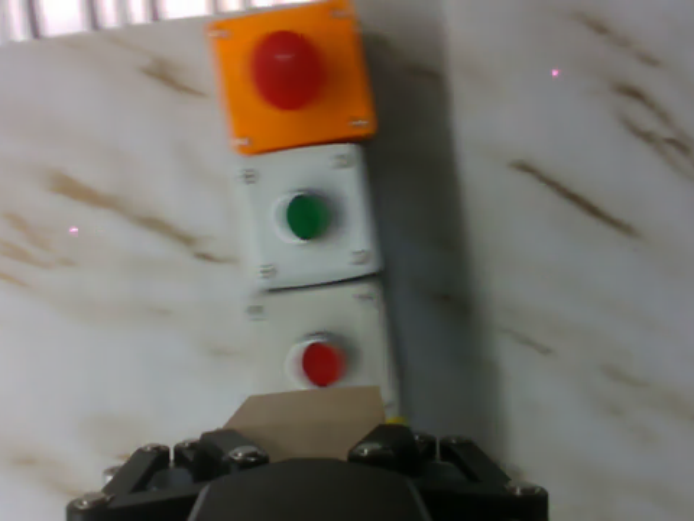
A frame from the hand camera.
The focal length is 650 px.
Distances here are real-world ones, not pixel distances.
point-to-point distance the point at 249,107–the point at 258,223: 6.3 cm
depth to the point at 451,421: 43.2 cm
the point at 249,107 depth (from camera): 35.2 cm
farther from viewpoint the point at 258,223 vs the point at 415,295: The point at 415,295
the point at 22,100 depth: 41.6 cm
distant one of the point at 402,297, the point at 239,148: The point at 402,297
